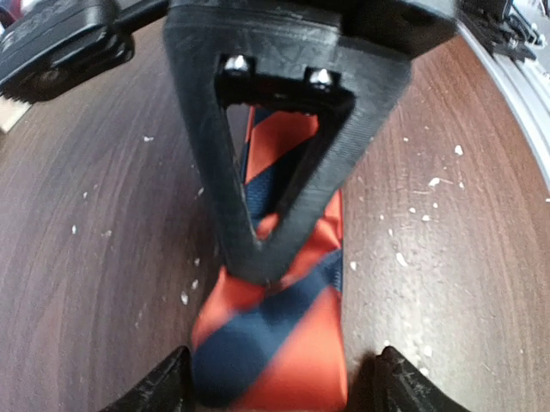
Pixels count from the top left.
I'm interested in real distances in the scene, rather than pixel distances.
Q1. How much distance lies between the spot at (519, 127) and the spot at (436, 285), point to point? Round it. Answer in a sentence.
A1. The distance separating the spot at (519, 127) and the spot at (436, 285) is roughly 6in.

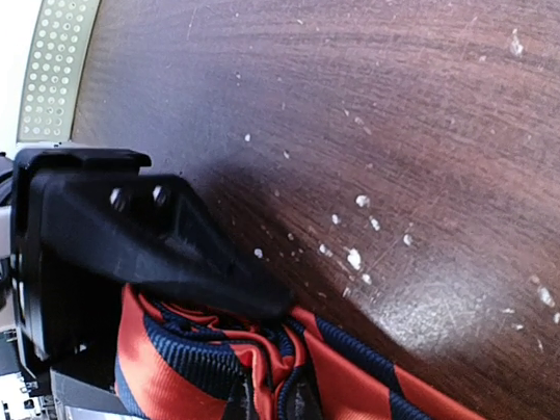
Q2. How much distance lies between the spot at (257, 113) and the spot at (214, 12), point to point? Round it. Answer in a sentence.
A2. The distance separating the spot at (257, 113) and the spot at (214, 12) is roughly 3in.

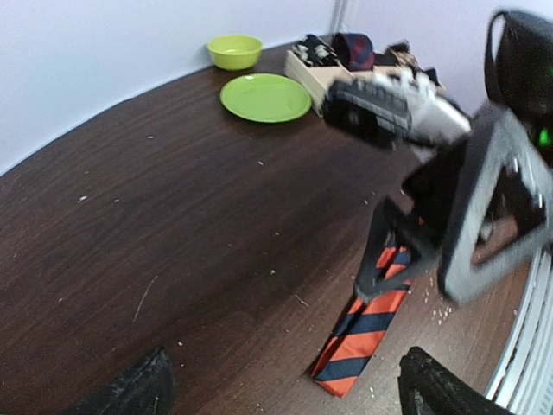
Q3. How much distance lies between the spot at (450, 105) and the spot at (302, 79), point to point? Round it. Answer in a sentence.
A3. The distance separating the spot at (450, 105) and the spot at (302, 79) is roughly 15in.

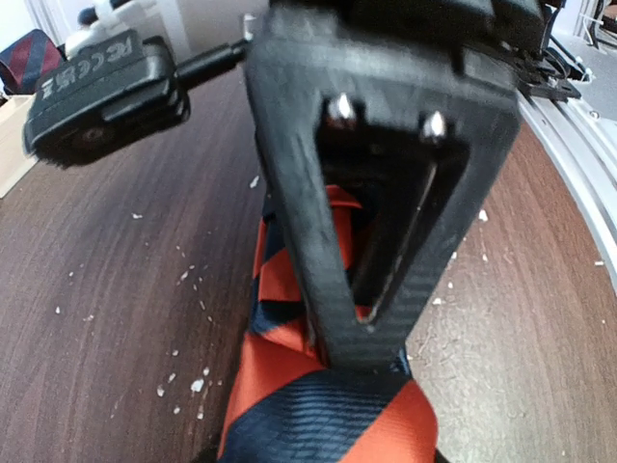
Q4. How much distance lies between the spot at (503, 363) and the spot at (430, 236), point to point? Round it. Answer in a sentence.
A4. The distance separating the spot at (503, 363) and the spot at (430, 236) is roughly 3in.

